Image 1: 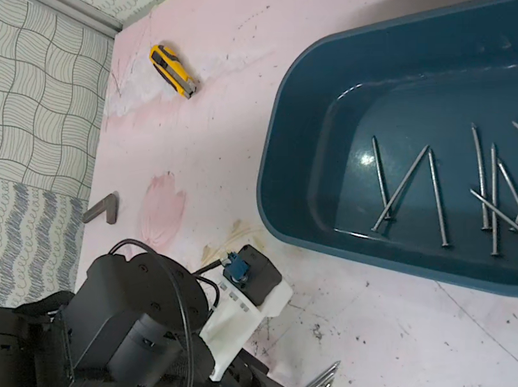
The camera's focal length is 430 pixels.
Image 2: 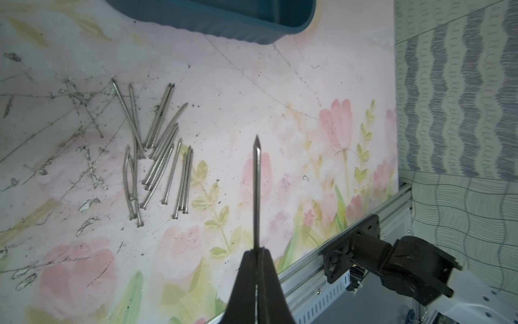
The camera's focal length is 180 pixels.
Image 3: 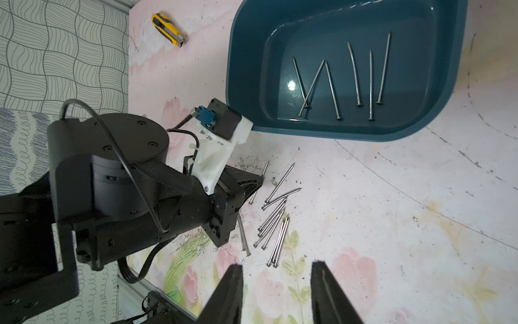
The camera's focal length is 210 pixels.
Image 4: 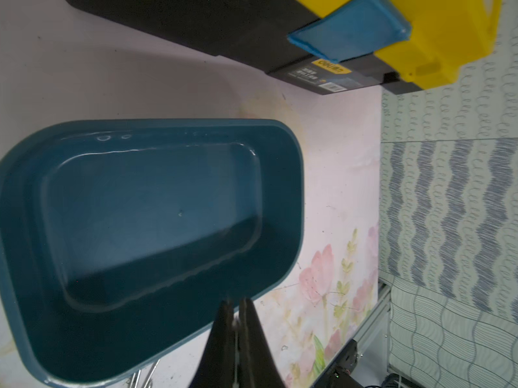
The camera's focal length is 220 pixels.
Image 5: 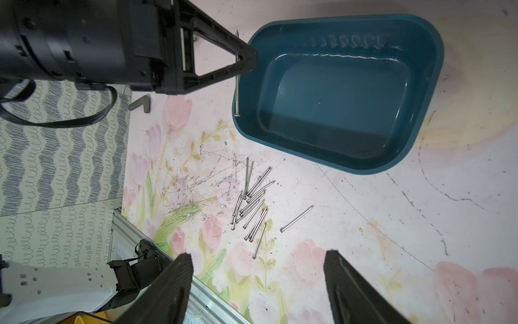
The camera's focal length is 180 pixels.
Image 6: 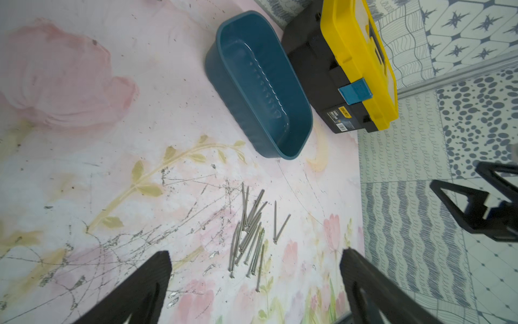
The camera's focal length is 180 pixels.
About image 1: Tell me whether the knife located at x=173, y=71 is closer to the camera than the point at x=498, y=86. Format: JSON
{"result": false}
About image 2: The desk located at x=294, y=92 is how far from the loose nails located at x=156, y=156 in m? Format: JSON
{"result_m": 0.228}
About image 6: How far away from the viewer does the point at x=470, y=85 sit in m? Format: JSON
{"result_m": 0.624}
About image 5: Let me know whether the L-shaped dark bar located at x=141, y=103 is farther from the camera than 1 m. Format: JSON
{"result": false}
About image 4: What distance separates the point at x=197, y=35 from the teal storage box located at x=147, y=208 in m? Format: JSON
{"result_m": 0.151}
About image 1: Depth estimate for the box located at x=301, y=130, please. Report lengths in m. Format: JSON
{"result_m": 0.420}
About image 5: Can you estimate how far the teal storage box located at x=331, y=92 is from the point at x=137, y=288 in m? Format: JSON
{"result_m": 0.587}
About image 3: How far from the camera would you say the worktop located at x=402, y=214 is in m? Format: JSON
{"result_m": 0.221}
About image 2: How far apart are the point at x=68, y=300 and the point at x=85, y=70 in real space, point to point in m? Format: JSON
{"result_m": 0.208}
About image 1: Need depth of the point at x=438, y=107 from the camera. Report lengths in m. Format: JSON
{"result_m": 0.371}
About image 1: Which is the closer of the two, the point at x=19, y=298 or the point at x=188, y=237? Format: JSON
{"result": "point at x=188, y=237"}
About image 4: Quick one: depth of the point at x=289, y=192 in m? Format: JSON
{"result_m": 0.260}
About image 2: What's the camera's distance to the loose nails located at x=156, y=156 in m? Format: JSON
{"result_m": 0.207}
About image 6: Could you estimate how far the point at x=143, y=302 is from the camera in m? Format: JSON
{"result_m": 0.079}
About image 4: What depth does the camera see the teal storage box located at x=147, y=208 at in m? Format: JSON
{"result_m": 0.198}
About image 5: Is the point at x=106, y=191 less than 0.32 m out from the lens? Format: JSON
{"result": false}
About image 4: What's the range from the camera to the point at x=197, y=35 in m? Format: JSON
{"result_m": 0.178}
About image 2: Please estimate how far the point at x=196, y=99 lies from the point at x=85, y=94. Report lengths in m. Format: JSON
{"result_m": 0.105}
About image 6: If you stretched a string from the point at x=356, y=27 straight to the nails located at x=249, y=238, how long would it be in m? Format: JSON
{"result_m": 0.413}
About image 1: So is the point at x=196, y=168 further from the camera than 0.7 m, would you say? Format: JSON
{"result": false}
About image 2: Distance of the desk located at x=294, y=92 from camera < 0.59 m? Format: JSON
{"result": true}
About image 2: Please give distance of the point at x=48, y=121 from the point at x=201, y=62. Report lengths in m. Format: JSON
{"result_m": 0.157}
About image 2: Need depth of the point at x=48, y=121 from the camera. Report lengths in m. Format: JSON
{"result_m": 0.162}
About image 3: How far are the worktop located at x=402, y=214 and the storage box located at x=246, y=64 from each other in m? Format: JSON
{"result_m": 0.265}
